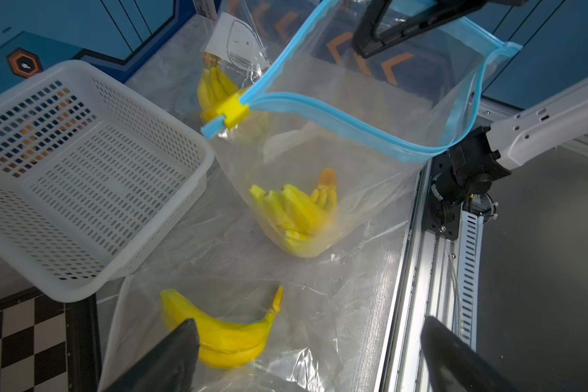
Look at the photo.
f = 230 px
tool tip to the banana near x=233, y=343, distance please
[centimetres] roughly 24.9cm
